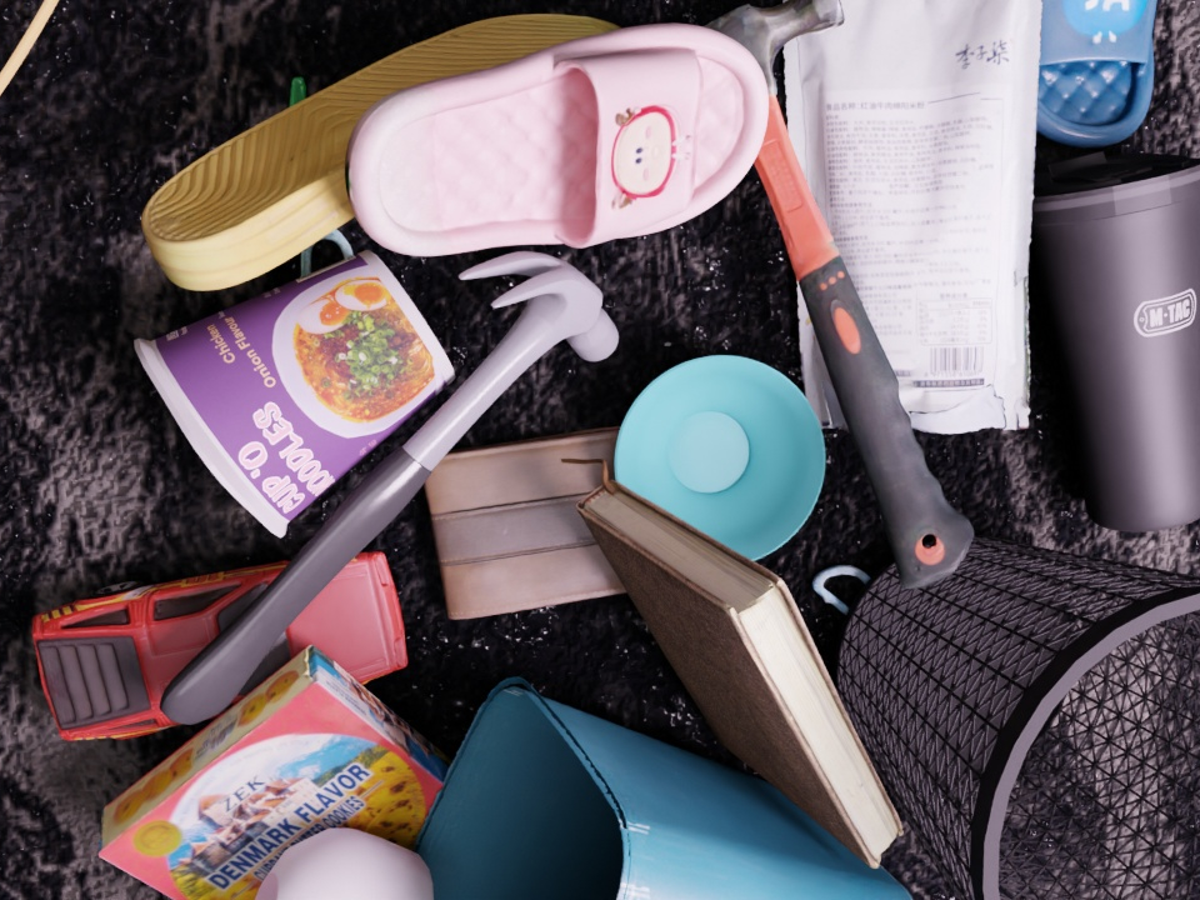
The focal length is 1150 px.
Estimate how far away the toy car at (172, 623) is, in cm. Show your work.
Edges: (40, 684), (400, 602)
True size parallel to the image plane ≈ 20.6 cm
Size in pixels = √((400 - 40)² + (684 - 602)²) = 369 px
Distance from the camera = focal length · true size / size in pixels = 1150 · 20.6 / 369 = 64.2 cm
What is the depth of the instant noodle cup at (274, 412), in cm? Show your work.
Edges: (193, 450), (410, 298)
True size parallel to the image plane ≈ 13.8 cm
Size in pixels = √((410 - 193)² + (450 - 298)²) = 265 px
Distance from the camera = focal length · true size / size in pixels = 1150 · 13.8 / 265 = 59.9 cm
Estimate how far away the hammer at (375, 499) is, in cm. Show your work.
Edges: (161, 702), (601, 297)
True size parallel to the image plane ≈ 31.2 cm
Size in pixels = √((601 - 161)² + (702 - 297)²) = 598 px
Distance from the camera = focal length · true size / size in pixels = 1150 · 31.2 / 598 = 60.0 cm
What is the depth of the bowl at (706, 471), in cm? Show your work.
Edges: (640, 394), (819, 498)
True size parallel to the image plane ≈ 12.2 cm
Size in pixels = √((819 - 640)² + (498 - 394)²) = 207 px
Distance from the camera = focal length · true size / size in pixels = 1150 · 12.2 / 207 = 67.8 cm
